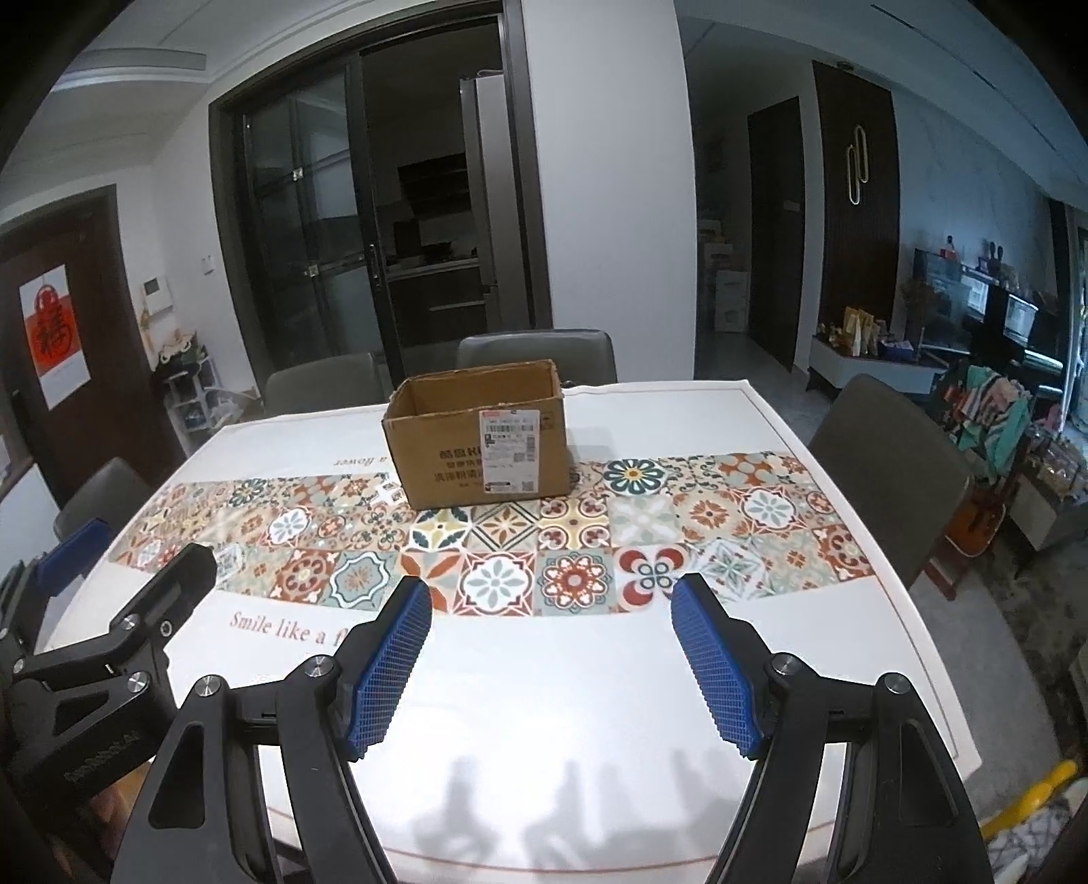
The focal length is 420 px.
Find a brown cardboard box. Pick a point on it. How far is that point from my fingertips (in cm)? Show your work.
Where the fingertips would meet: at (553, 584), depth ≈ 12.9 cm
Brown cardboard box: at (443, 458), depth ≈ 53.3 cm
Forward = object depth − fingertip depth = 53.3 − 12.9 = 40.4 cm
Right of the fingertips ≈ -13.9 cm
Down from the fingertips ≈ -5.0 cm
Distance = √(forward² + right² + down²) = √(40.4² + (-13.9)² + (-5.0)²) = 43.0 cm
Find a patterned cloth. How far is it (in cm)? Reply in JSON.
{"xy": [749, 523], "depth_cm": 49.9}
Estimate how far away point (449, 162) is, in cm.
280.5
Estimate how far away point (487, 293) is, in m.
1.764
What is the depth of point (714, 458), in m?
0.628
